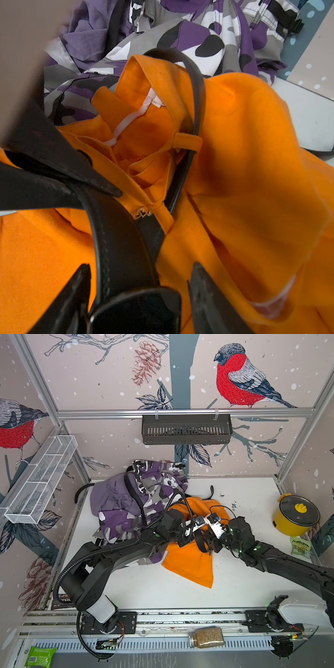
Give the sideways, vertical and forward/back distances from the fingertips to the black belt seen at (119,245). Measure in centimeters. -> 1 centimeter left; 2 centimeters up; 0 centimeters back
